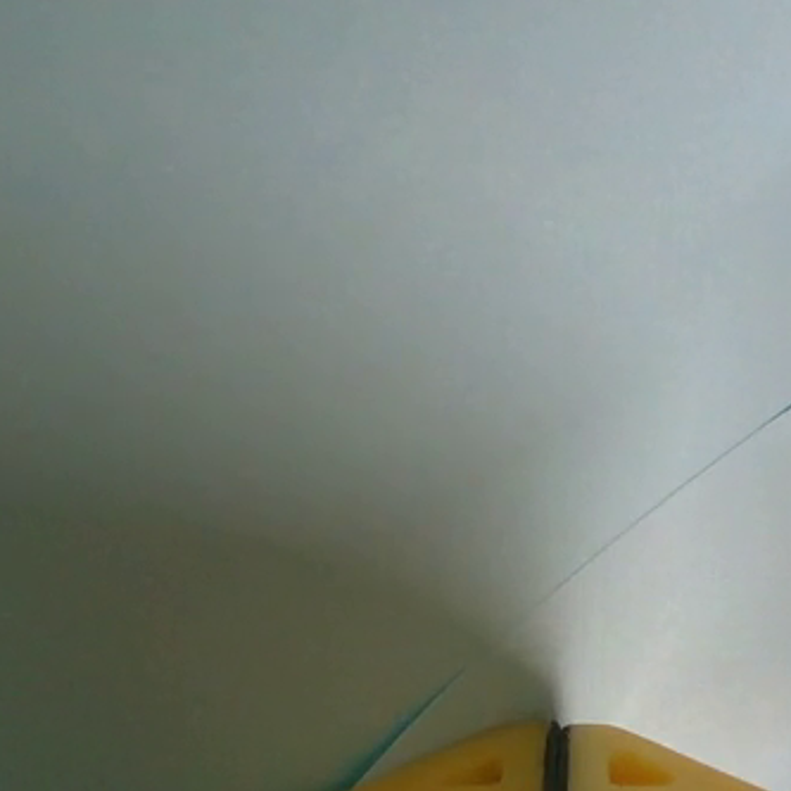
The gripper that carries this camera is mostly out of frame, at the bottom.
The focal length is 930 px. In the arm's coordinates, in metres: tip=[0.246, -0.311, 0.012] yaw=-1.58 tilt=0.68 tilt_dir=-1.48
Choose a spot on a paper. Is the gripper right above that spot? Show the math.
Paper: pixel (770, 630)
Going straight down, the gripper lands at: (543, 764)
Error right in the picture ≈ 0.035 m
Error up in the picture ≈ 0.001 m
Picture right, in the arm's axes = (cos(yaw), sin(yaw)) = (cos(-1.58), sin(-1.58)) = (-0.009, -1.000)
Picture up, in the arm's axes = (-sin(yaw), cos(yaw)) = (1.000, -0.009)
Move = error right × picture right + error up × picture up = 0.035 × (-0.009, -1.000) + 0.001 × (1.000, -0.009) = (0.001, -0.035) m
New position = tip + move = (0.246, -0.311) + (0.001, -0.035) = (0.247, -0.346) m
Length of the move = √(0.001² + (-0.035)²) = 0.035 m
Lined up (within 0.02 m)? 0.035 ≥ 0.02, so no
